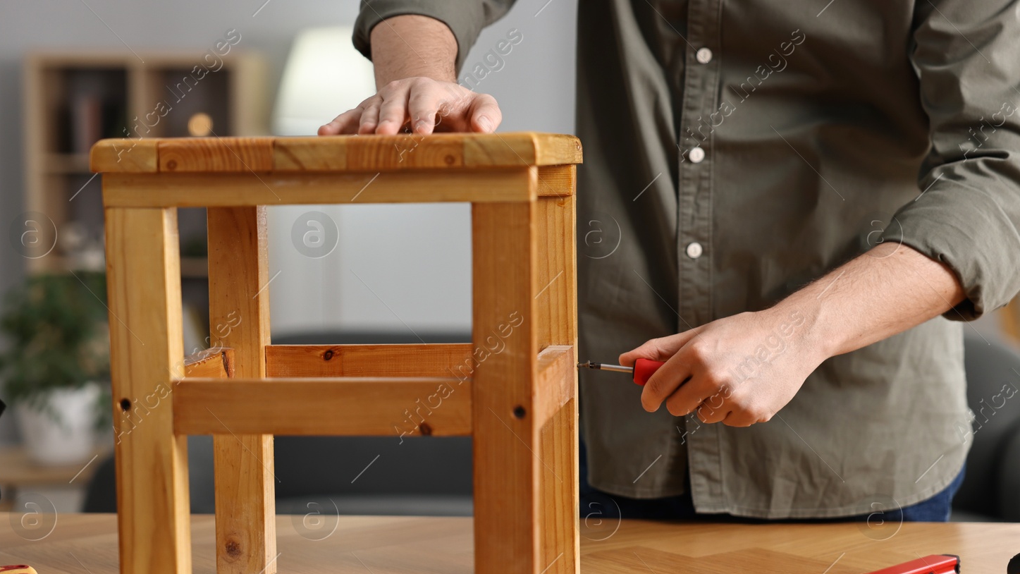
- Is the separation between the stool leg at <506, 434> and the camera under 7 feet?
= Yes
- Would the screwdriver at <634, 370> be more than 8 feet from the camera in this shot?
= No
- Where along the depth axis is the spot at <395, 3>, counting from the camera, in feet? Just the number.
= 4.6
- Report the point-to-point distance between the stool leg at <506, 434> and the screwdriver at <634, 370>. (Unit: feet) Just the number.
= 0.7
